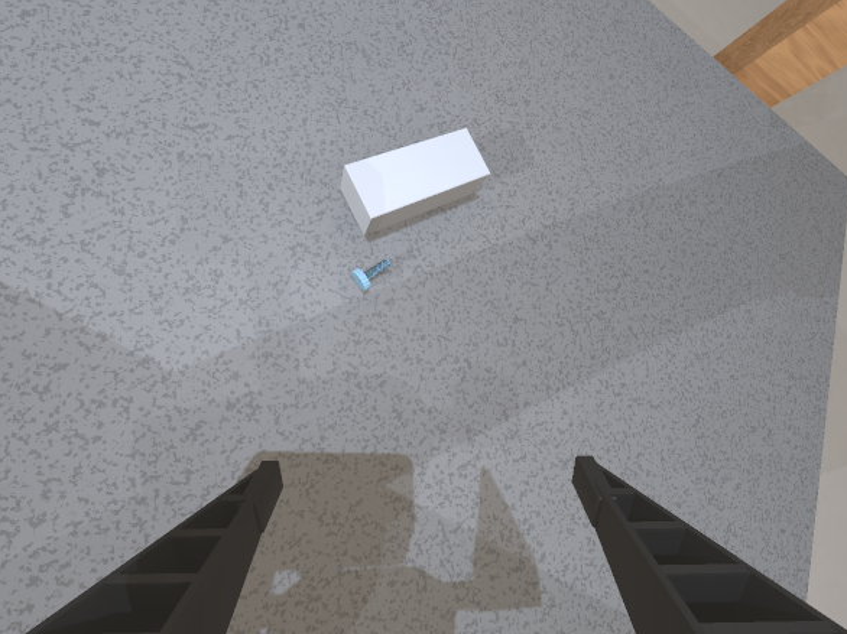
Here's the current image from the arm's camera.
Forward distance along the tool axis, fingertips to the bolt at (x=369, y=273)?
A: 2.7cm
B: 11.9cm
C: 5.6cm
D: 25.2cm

B: 11.9cm

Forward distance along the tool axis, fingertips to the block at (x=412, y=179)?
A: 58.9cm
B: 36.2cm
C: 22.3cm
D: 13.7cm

D: 13.7cm

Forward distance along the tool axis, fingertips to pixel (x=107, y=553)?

2.3cm

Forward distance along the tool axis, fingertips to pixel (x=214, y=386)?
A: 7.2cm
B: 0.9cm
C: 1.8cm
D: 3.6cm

A: 7.2cm

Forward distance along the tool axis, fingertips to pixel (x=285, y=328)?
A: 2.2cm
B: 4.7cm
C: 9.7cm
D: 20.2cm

C: 9.7cm

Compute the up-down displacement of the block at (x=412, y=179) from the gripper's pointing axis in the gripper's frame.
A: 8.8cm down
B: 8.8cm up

B: 8.8cm up

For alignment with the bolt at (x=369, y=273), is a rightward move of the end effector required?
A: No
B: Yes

A: No

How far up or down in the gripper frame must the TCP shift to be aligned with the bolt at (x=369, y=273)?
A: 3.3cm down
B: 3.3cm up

B: 3.3cm up

